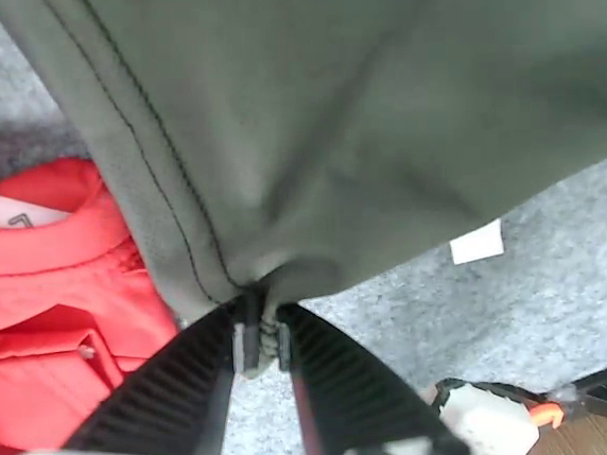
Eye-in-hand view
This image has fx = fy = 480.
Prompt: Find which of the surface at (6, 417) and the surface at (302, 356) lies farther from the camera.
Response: the surface at (6, 417)

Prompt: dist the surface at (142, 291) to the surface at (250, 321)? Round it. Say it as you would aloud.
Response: three centimetres

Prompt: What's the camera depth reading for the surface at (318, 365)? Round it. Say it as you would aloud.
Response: ten centimetres

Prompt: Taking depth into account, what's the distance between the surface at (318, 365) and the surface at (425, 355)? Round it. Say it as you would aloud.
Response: thirteen centimetres

